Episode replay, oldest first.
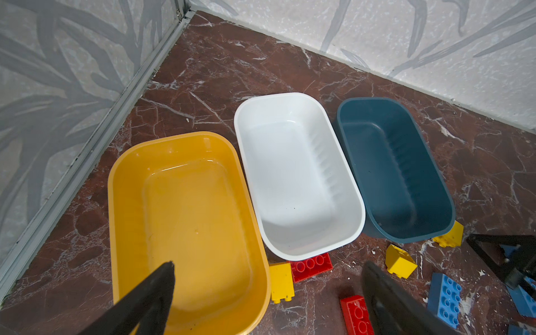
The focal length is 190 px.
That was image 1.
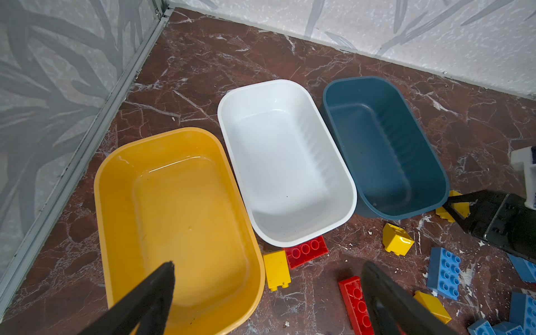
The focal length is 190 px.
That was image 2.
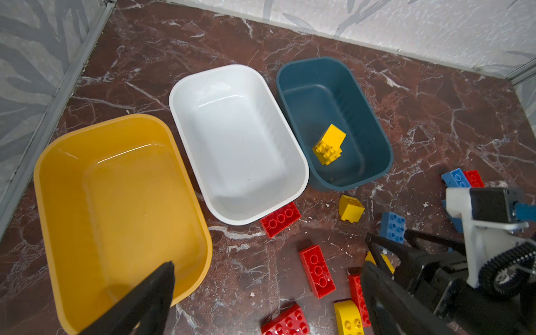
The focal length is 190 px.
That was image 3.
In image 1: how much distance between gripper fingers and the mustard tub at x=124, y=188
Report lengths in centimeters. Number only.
25.7

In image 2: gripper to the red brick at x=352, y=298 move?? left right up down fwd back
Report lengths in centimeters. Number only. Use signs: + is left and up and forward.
-12.7, -19.6, 10.1

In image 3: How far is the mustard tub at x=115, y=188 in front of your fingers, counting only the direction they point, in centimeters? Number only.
19.2

